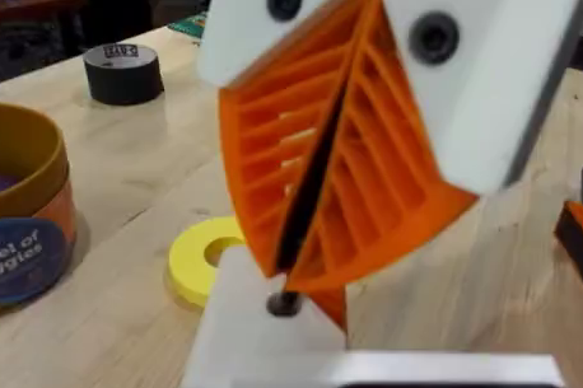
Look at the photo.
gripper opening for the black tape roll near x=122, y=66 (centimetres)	8.2
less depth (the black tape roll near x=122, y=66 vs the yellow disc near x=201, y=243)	yellow disc
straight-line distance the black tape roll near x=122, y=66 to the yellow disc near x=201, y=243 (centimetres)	30.5
